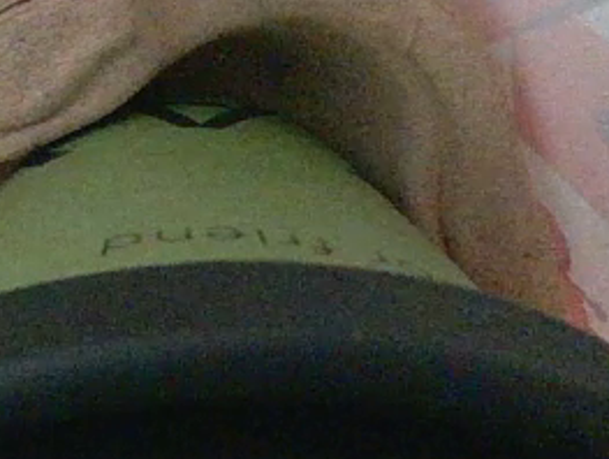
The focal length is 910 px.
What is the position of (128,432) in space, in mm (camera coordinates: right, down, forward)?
(-11, 13, 55)

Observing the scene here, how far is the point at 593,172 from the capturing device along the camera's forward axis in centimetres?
16.2

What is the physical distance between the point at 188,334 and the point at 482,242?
9.9cm

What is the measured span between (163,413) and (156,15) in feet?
0.240

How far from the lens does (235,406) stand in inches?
2.18

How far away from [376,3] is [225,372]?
0.079 meters

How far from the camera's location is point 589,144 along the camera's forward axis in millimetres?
160

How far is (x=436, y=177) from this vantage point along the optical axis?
0.451ft

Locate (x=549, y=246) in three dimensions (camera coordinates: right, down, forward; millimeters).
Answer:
(41, 3, 157)

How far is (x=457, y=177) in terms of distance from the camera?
13.9cm

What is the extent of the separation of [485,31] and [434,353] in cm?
10.4

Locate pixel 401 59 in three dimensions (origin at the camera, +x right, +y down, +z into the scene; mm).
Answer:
(13, -23, 126)

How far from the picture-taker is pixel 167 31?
0.117 m

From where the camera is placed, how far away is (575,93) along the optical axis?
15.6 cm

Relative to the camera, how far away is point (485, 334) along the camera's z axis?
58 mm

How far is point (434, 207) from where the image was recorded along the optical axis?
0.140m
